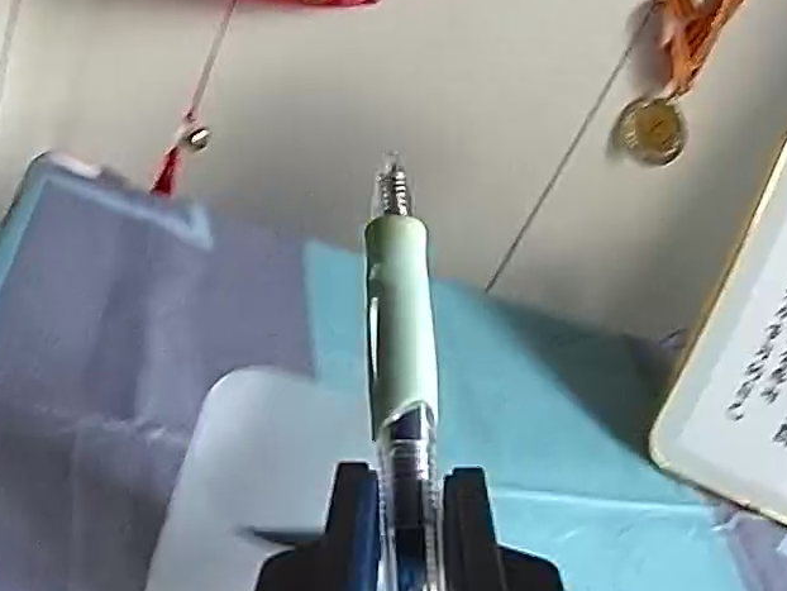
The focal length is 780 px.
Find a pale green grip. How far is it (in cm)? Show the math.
Pixel: (399, 247)
Edges: (396, 215), (404, 411)
Apparent size = √((404 − 396)² + (411 − 215)²) = 196 px
Actual size ≈ 3.6 cm
Distance from the camera = focal length × actual size / apparent size = 780 × 3.6 / 196 = 14.3 cm
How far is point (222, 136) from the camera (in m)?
0.661
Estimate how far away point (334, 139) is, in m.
0.678
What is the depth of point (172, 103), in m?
0.637
